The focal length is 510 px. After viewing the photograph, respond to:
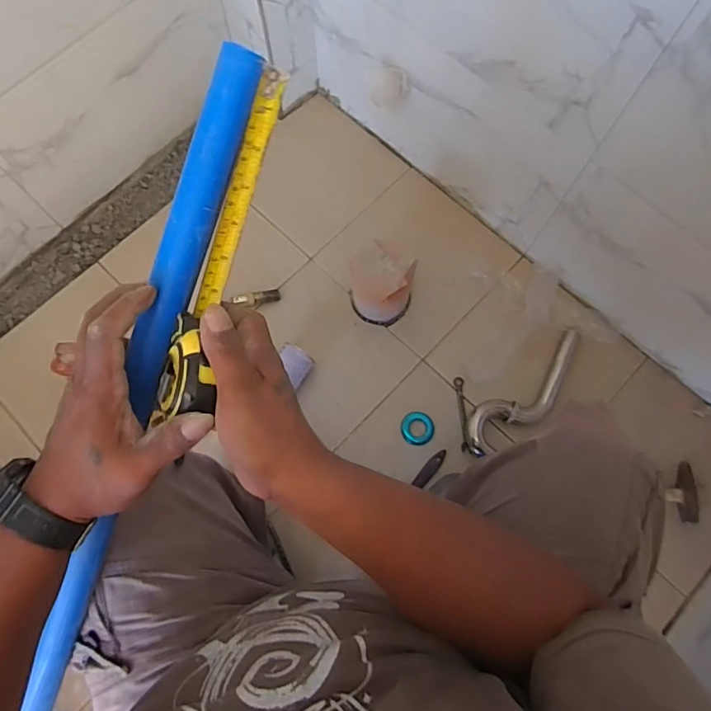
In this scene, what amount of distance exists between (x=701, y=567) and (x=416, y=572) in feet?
2.589

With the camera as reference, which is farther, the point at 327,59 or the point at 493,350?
the point at 327,59

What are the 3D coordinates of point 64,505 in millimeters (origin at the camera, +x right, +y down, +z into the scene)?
(-188, 97, 331)

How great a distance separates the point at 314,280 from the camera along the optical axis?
3.343 feet

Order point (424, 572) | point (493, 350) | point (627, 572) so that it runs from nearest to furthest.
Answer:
point (424, 572)
point (627, 572)
point (493, 350)

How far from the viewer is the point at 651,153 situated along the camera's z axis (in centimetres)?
67.8

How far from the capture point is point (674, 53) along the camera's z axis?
0.559m

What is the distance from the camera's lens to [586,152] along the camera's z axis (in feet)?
2.429

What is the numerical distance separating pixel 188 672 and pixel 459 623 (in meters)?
0.193

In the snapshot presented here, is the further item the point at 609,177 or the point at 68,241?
the point at 68,241

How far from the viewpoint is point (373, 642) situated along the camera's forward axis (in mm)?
357

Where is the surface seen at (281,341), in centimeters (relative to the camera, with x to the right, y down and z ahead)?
(-14.0, -2.7, 97.4)

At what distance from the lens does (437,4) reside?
0.750 m

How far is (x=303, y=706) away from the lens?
1.045ft

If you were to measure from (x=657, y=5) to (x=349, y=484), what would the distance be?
59.6 cm

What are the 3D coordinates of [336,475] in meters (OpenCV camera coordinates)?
(-0.012, 0.077, 0.327)

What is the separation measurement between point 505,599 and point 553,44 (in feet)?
2.169

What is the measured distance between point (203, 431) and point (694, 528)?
0.917 metres

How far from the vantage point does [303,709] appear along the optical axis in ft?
1.046

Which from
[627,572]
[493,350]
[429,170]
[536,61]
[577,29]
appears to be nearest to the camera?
[627,572]

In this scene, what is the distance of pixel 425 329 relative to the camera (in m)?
1.001

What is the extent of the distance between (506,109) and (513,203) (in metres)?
0.189

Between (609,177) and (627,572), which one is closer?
(627,572)
